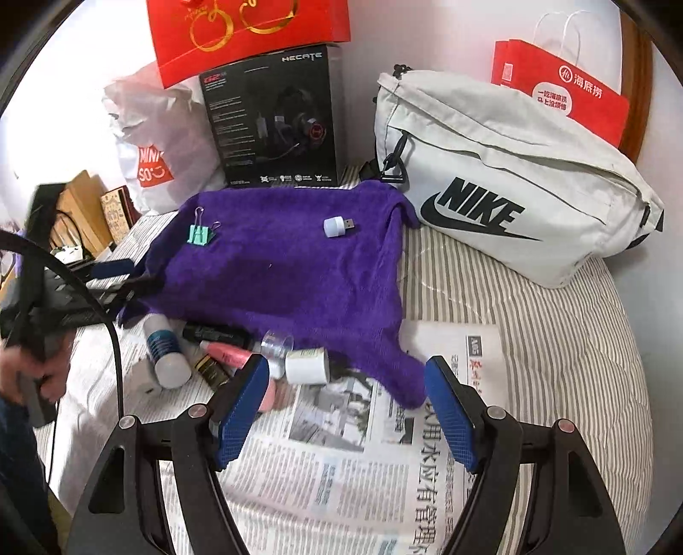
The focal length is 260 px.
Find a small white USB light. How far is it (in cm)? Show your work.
Pixel: (337, 224)
Endpoints: (324, 230), (354, 222)
Size in pixels = √((354 − 324)² + (230 − 222)²) = 31 px
Real size ≈ 3.8 cm
Distance from the camera = focal length × real size / size in pixels = 260 × 3.8 / 31 = 31.9 cm
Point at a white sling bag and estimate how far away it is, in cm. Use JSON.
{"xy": [504, 170], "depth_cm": 21.5}
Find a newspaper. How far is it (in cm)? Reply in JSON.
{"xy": [341, 460], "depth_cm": 16.9}
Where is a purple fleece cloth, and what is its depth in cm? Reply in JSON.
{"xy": [290, 273], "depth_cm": 28.4}
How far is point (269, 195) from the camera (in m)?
0.35
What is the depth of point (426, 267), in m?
0.29
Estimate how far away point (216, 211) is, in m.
0.37
